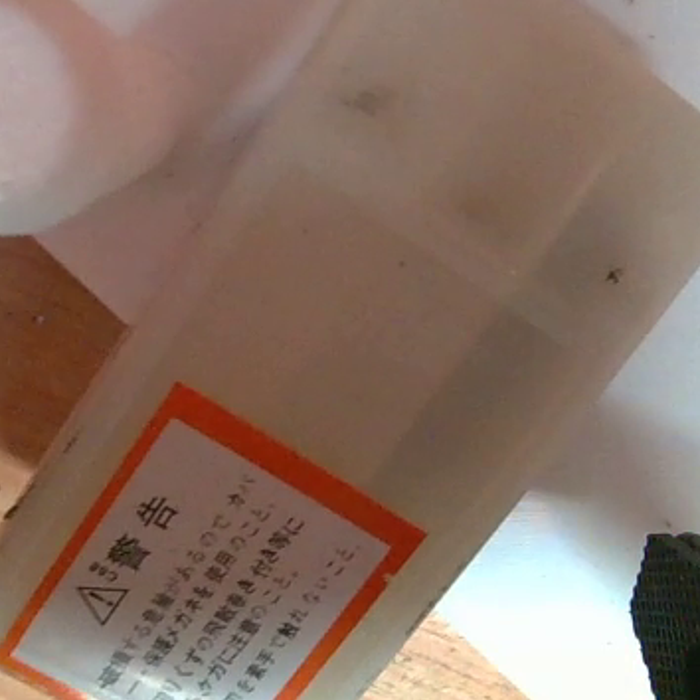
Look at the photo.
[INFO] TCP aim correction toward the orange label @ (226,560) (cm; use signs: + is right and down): [-0.4, -0.7]
